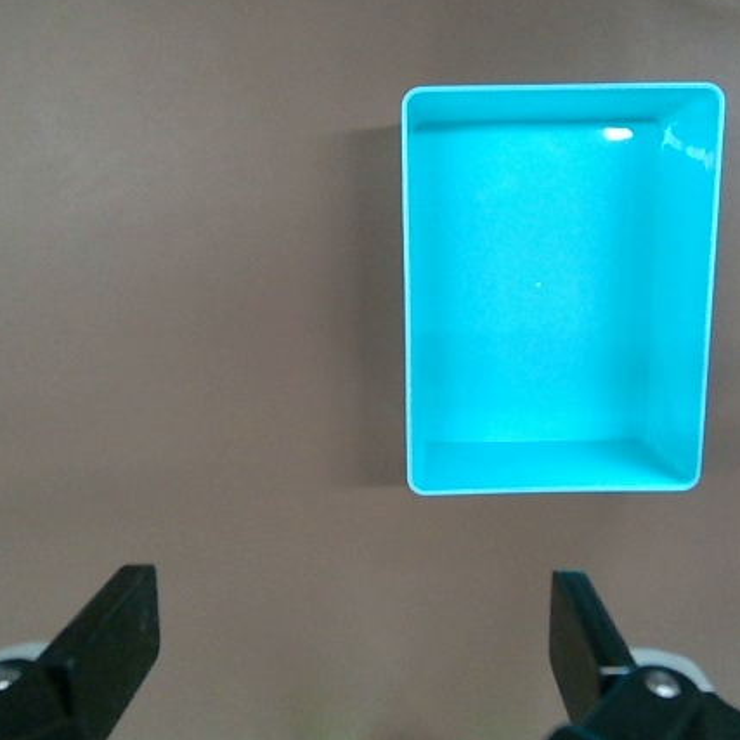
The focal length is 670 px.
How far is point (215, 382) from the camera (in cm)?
63.8
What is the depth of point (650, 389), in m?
0.632
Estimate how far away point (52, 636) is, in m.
0.686
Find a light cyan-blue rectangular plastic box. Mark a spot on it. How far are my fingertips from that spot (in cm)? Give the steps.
Where the fingertips would meet: at (360, 584), depth ≈ 16.4 cm
Light cyan-blue rectangular plastic box: at (560, 203), depth ≈ 60.7 cm
Ahead = object depth - fingertip depth = 60.7 - 16.4 = 44.3 cm
Right of the fingertips ≈ 15.2 cm
Down from the fingertips ≈ -18.4 cm
Total distance = sqrt(ahead^2 + right^2 + down^2) = sqrt(44.3^2 + 15.2^2 + (-18.4)^2) = 50.3 cm
